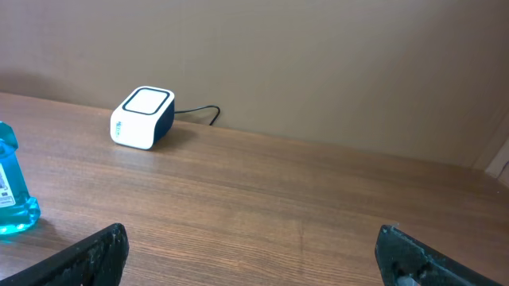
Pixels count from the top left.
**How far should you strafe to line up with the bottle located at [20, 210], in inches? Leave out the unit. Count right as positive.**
-10

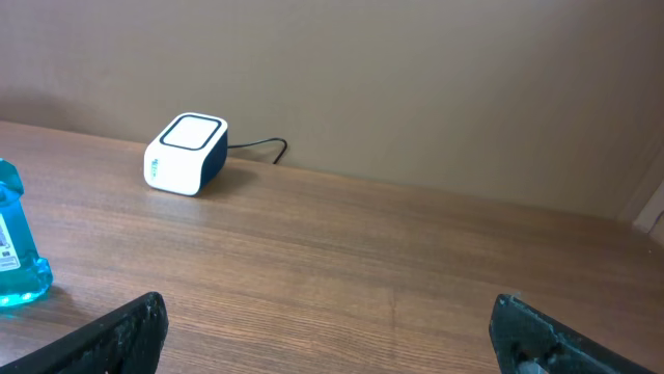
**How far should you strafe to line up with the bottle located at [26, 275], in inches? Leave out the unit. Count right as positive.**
-10

